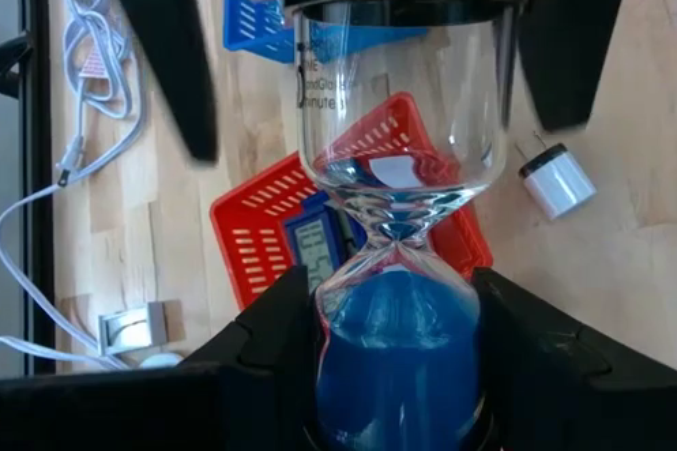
What width must the gripper clear to close on the small white charger block at (132, 329), in m? Answer in JSON.
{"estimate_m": 0.032}
How do the sand timer and the small white charger block at (132, 329) compare, which is closer to the camera? Answer in JSON.
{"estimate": "sand timer"}
How far off is the small white charger block at (132, 329) from the sand timer at (405, 76), in m? Answer in JSON.
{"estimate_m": 0.363}
